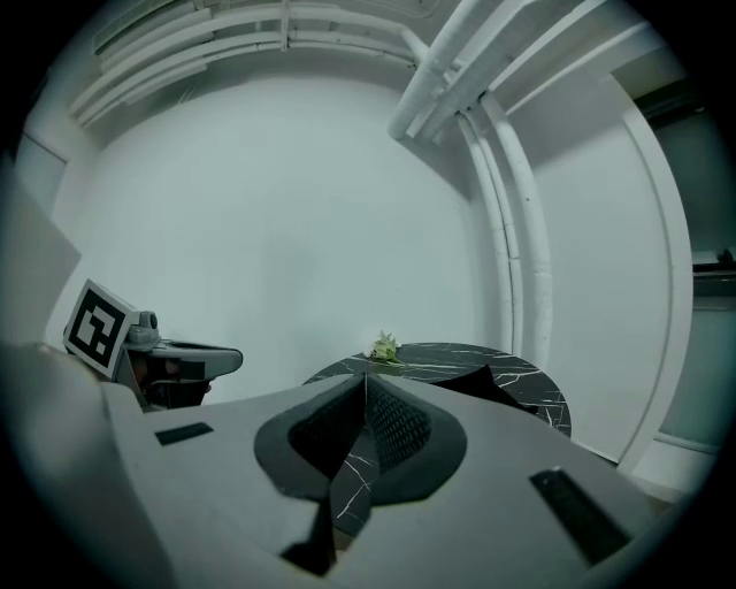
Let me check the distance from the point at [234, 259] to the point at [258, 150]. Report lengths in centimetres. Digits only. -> 60.0
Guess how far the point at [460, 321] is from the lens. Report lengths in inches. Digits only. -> 38.8
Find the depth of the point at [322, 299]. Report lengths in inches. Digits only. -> 30.7
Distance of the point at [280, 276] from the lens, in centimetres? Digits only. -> 72.5
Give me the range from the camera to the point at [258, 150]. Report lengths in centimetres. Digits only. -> 67.0
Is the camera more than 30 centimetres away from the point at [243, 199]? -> Yes
